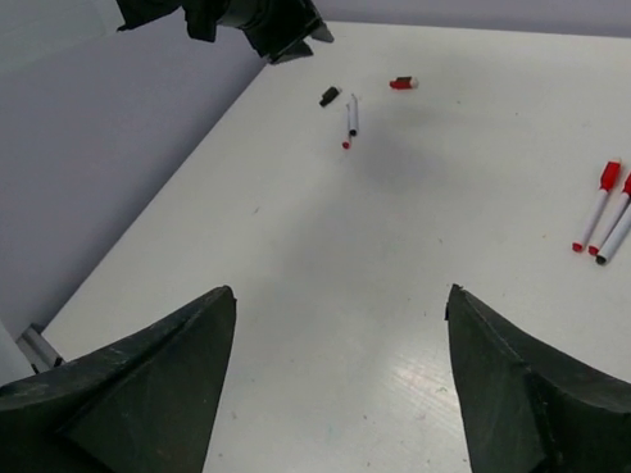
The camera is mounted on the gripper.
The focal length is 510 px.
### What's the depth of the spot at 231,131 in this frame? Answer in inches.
Roughly 33.6in from the viewpoint.

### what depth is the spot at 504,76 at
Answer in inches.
25.2in.

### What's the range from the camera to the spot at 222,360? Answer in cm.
Around 13.4cm.

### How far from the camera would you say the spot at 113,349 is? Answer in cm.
The camera is 10.0cm from the spot at 113,349.

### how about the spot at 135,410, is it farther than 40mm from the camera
yes

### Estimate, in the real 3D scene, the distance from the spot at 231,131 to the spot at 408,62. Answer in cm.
Approximately 31.0cm.

